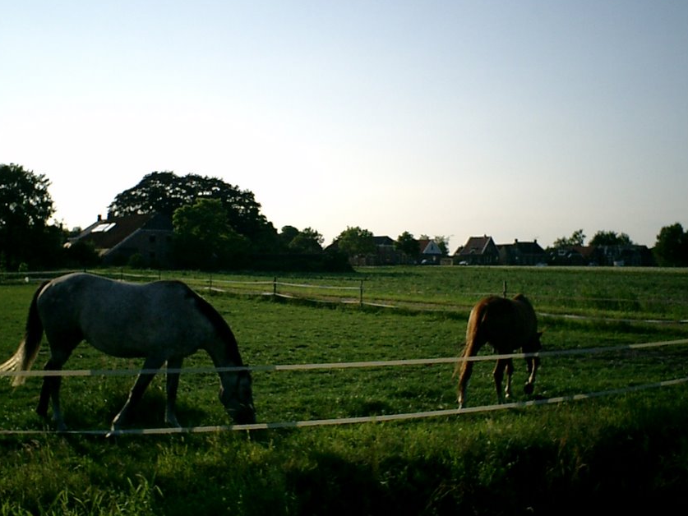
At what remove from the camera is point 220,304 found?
25.9 meters

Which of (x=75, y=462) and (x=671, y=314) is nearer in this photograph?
(x=75, y=462)

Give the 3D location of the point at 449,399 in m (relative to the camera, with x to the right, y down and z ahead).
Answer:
(1.55, 2.10, 9.65)

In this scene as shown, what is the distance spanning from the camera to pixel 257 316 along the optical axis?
21.5 meters

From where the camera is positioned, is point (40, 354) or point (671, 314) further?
point (671, 314)

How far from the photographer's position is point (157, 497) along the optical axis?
490 centimetres

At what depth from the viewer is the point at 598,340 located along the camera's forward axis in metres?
16.2

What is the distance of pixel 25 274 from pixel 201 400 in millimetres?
36649

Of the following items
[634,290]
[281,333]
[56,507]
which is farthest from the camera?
[634,290]

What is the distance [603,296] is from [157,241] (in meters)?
52.8

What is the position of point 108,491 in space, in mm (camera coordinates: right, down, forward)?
(-1810, 1794, 4967)

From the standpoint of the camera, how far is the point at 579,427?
665cm

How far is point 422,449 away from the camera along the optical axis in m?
5.90

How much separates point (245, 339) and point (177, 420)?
8.15 meters

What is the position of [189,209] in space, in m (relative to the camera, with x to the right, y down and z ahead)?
(-14.70, -4.64, 61.55)

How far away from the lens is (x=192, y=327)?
297 inches

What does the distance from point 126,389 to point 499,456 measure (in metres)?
4.70

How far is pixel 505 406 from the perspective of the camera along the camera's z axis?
24.1 ft

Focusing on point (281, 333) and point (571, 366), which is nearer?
point (571, 366)

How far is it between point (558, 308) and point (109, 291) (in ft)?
57.1

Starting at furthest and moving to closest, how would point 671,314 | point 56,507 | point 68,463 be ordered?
point 671,314, point 68,463, point 56,507

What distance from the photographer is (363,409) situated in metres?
8.79

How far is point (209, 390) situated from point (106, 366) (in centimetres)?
312
